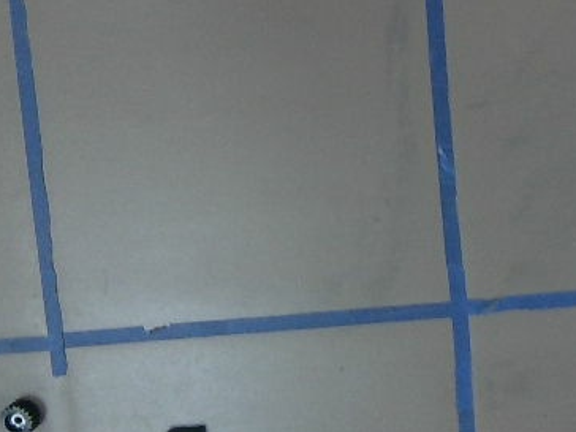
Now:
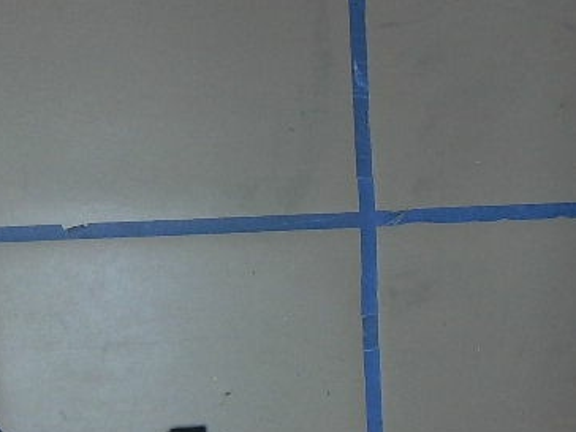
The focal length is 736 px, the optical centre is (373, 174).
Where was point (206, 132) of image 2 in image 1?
[288, 225]
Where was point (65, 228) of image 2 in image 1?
[147, 330]
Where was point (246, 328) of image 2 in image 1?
[336, 426]
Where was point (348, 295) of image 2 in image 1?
[443, 389]
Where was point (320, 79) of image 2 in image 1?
[404, 166]
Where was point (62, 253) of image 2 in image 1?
[146, 356]
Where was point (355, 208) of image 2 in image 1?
[446, 297]
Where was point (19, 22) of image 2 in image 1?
[94, 123]
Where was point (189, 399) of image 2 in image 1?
out of view
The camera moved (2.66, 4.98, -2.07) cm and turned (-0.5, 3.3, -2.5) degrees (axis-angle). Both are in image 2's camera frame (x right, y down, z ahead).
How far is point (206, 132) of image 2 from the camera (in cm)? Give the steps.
In image 1: (288, 225)
Lens distortion: small
Corrected for the turn = (288, 225) rotated by (0.5, -3.3, 2.5) degrees = (243, 214)
Shift in y = 214 - 132 = 82 px
Pixels from centre = 214 - 174 = 40 px
Depth = (focal length · move down - pixels from centre · move ahead) / shift = (736 · 4.98 - 40 · (-2.07)) / 82 = (3665.28 - (-82.8)) / 82 = 3748.08 / 82 = 45.7 cm
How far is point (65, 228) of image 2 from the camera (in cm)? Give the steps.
In image 1: (147, 330)
Lens distortion: small
Corrected for the turn = (147, 330) rotated by (0.5, -3.3, 2.5) degrees = (94, 315)
Shift in y = 315 - 228 = 87 px
Pixels from centre = 315 - 174 = 141 px
Depth = (focal length · move down - pixels from centre · move ahead) / shift = (736 · 4.98 - 141 · (-2.07)) / 87 = (3665.28 - (-291.87)) / 87 = 3957.15 / 87 = 45.5 cm
